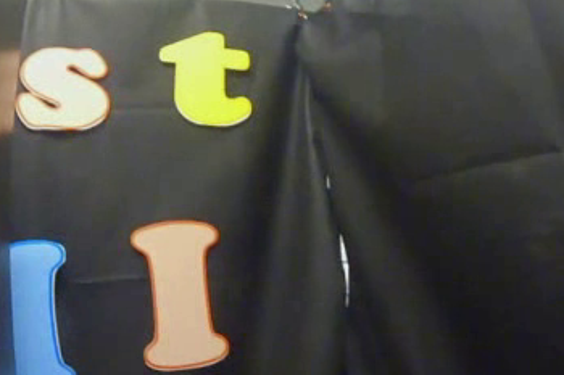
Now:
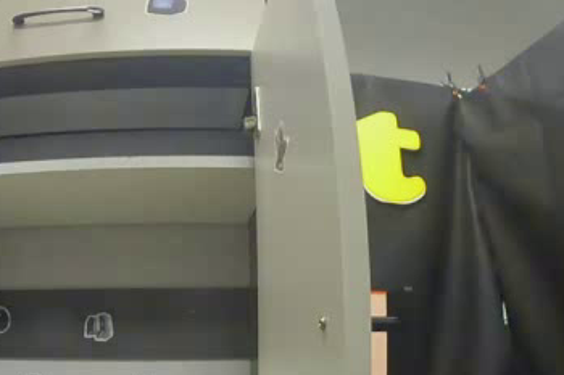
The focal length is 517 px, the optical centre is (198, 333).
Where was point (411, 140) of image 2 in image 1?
[239, 60]
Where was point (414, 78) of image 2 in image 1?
[258, 0]
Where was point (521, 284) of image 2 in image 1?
[358, 212]
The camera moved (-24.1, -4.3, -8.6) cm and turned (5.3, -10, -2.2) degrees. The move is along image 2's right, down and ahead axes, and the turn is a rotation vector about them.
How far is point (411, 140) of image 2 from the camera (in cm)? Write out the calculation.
Match in image 1: (239, 60)
Lens distortion: too large to triangulate
Depth ≈ 117.1 cm
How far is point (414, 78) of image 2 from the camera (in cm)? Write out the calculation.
Match in image 1: (258, 0)
Lens distortion: too large to triangulate
Depth ≈ 121.6 cm
